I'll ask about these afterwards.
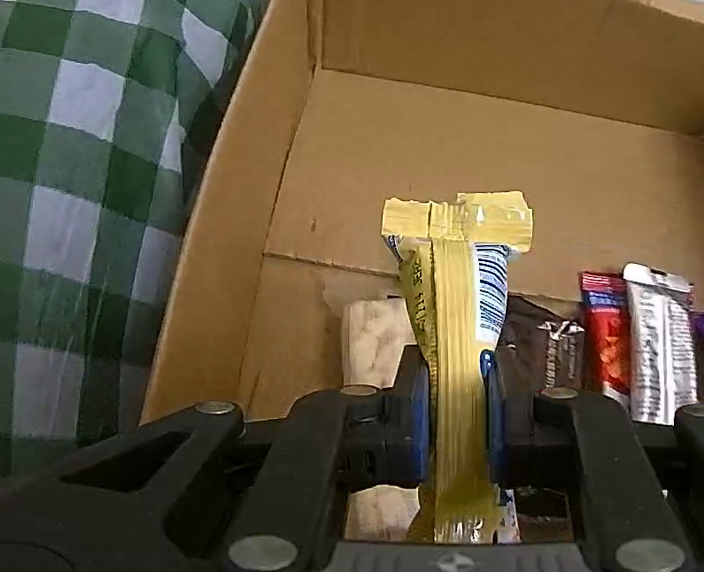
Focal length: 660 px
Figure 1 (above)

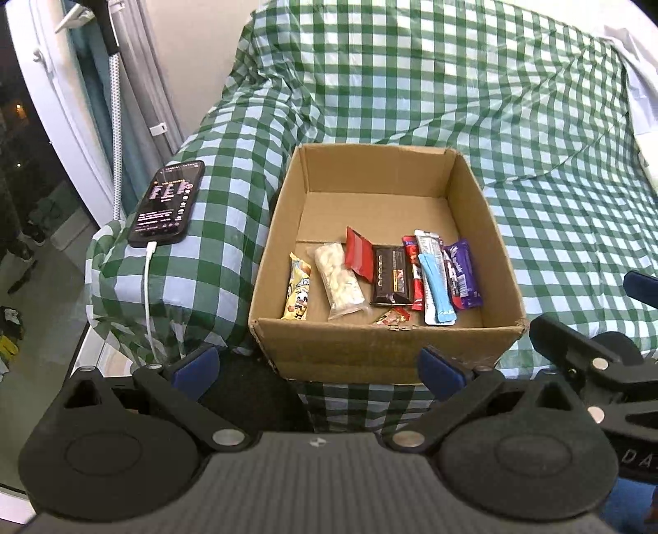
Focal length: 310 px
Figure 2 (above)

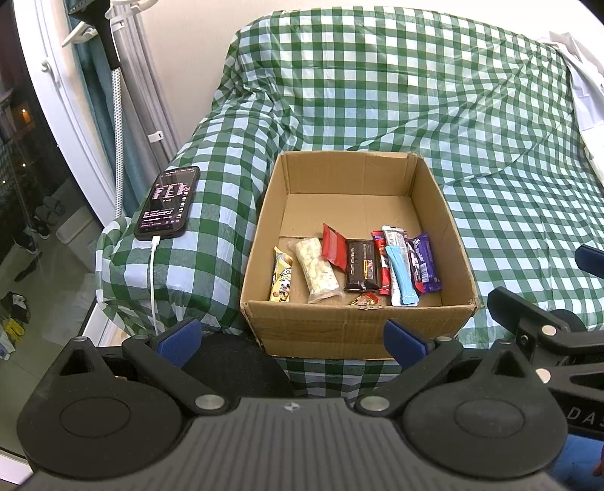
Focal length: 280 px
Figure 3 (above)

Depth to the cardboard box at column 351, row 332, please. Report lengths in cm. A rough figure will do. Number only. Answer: 33
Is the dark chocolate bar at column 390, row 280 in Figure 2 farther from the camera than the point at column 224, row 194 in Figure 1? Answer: Yep
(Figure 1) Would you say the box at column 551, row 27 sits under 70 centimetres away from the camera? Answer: Yep
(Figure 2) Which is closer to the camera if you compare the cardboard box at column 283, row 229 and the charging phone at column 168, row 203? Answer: charging phone
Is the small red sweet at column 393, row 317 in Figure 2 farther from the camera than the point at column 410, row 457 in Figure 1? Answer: Yep
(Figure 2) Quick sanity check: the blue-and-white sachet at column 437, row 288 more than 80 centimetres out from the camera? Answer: Nope
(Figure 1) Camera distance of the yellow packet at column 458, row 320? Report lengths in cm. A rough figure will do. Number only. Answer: 14
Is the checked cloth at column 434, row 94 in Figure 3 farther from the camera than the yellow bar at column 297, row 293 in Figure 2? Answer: Yep
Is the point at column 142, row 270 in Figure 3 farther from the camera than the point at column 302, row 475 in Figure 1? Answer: Yep
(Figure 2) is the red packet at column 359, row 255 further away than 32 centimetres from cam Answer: Yep
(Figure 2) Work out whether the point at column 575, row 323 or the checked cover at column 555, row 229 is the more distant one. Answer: checked cover at column 555, row 229
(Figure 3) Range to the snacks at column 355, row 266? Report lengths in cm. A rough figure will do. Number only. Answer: 44
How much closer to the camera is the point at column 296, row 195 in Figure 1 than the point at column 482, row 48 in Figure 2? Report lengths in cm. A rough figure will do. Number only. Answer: 18
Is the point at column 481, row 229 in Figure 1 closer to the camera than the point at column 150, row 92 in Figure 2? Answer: Yep
